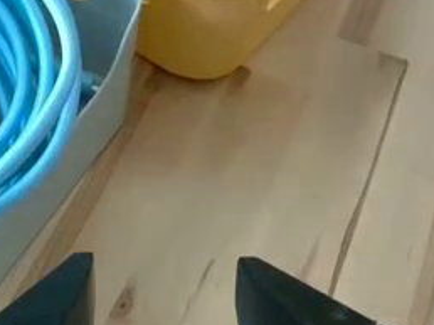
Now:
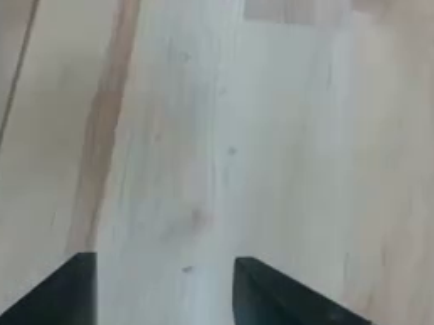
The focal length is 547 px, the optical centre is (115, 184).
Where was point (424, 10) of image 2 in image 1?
out of view
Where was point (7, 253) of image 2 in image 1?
[372, 269]
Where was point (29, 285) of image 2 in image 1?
[389, 297]
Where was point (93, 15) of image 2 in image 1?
out of view
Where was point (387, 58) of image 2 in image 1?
out of view
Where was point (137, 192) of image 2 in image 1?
out of view
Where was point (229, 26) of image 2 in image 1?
out of view
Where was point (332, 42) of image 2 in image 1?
out of view
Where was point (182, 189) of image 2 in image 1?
out of view
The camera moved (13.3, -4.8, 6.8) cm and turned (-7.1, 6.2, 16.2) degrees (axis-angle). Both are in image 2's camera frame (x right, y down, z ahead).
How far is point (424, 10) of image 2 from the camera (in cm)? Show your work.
Same point in image 1: out of view, so can't triangulate
Estimated depth ≈ 22.4 cm
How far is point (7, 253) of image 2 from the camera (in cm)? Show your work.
Same point in image 1: (372, 269)
Lens distortion: small
With the camera's turn undone = (372, 269) rotated by (7.1, -6.2, -16.2) degrees = (306, 136)
Disparity in x = 306 − 7 = 299 px
Pixels from centre = 306 − 115 = 191 px
Depth = (focal length × move right − pixels from centre × move ahead) ÷ disparity = (547 × 13.3 − 191 × 6.8) ÷ 299 = (7275.1 − 1298.8) ÷ 299 = 5976.3 ÷ 299 = 20.0 cm
